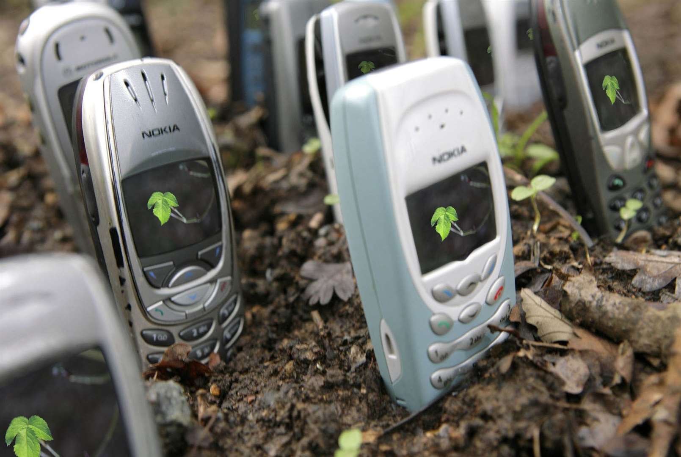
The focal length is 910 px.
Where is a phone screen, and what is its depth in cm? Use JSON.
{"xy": [467, 211], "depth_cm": 24.8}
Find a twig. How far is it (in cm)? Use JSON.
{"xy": [552, 205], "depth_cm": 30.9}
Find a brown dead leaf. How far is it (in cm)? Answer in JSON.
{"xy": [177, 366], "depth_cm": 26.5}
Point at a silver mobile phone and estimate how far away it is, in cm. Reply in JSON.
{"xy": [159, 207], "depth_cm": 27.4}
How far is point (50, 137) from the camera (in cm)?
33.7
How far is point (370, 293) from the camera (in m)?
0.24
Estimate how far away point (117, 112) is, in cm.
26.7
